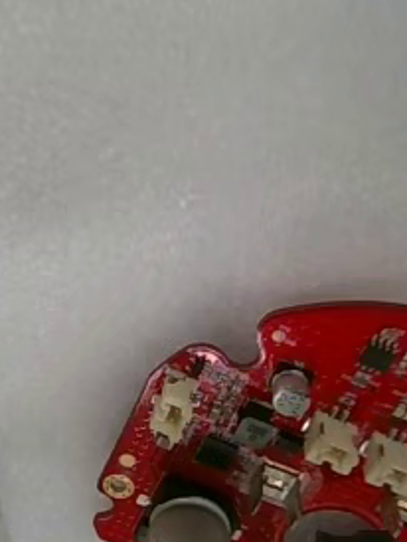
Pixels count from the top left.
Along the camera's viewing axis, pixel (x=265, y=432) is 14.4 cm out.
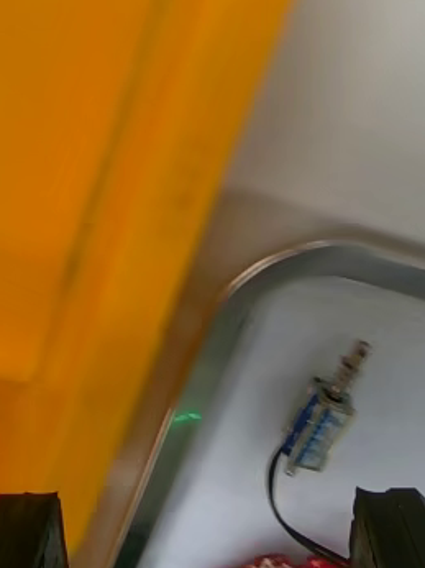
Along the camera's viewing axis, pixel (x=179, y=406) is 24.6 cm out.
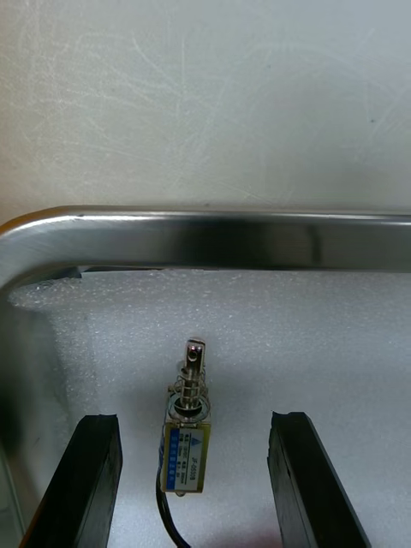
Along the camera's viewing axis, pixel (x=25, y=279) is 7.6 cm out.
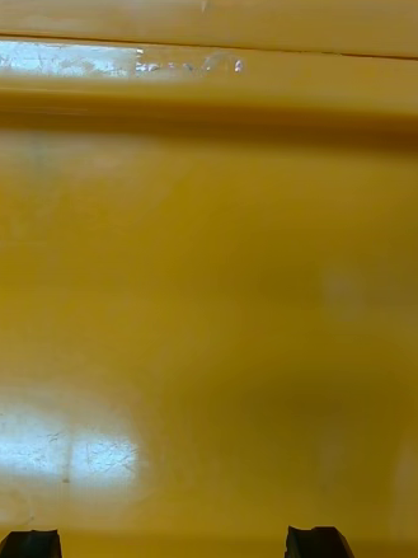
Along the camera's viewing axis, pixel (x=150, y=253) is 23.1 cm out.
